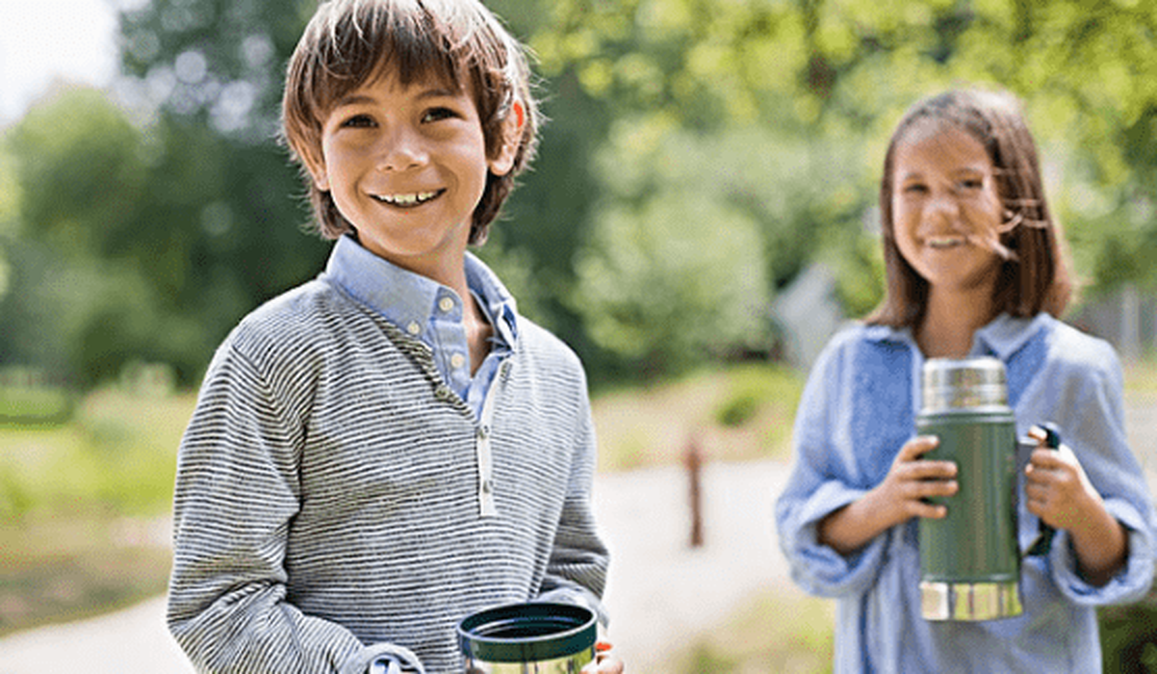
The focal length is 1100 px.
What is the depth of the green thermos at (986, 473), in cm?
127.1
